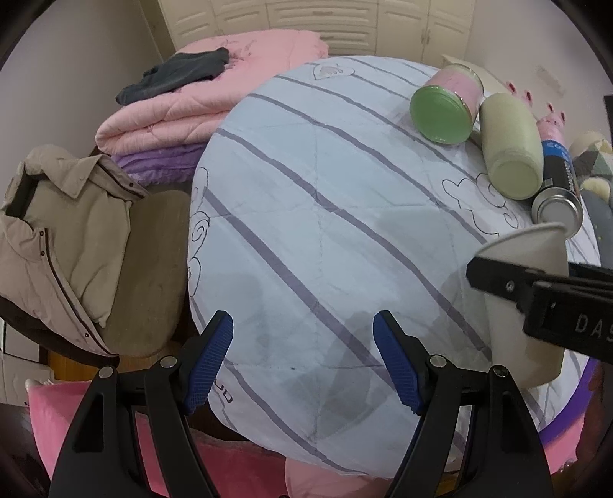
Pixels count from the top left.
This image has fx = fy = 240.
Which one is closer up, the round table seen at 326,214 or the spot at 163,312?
The round table seen at 326,214
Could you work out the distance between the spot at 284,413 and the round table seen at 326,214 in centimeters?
About 13.0 cm
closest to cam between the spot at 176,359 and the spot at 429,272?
The spot at 176,359
